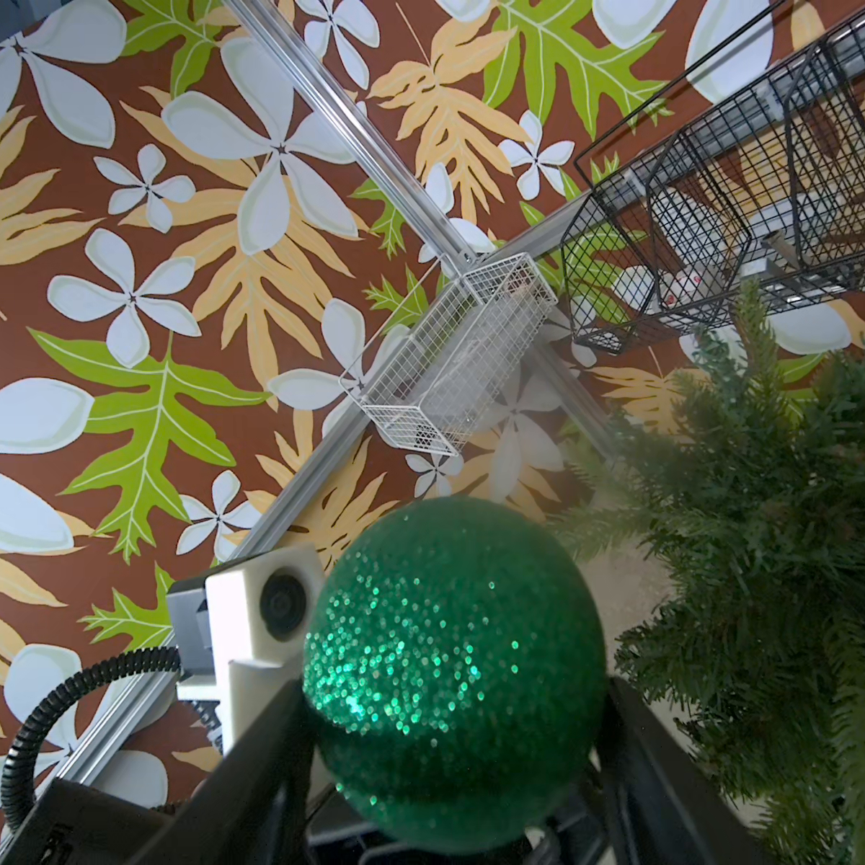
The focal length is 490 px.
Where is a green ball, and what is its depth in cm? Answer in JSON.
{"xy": [455, 662], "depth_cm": 7.8}
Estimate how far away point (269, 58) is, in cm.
65.8
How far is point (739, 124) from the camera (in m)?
0.405
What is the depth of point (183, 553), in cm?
57.7
